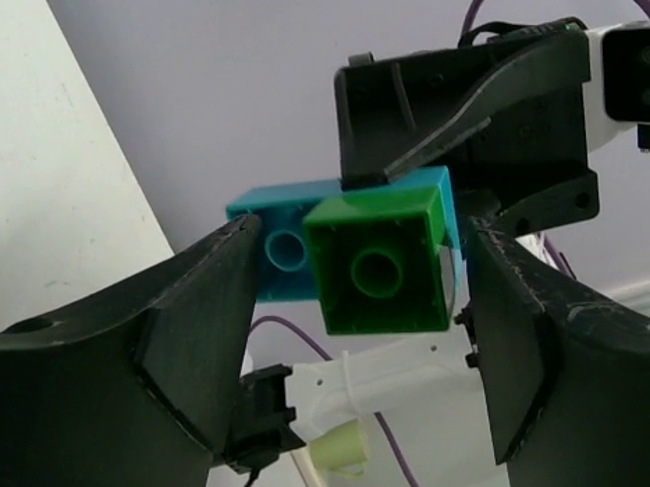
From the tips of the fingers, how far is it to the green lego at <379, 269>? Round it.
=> approximately 2 centimeters
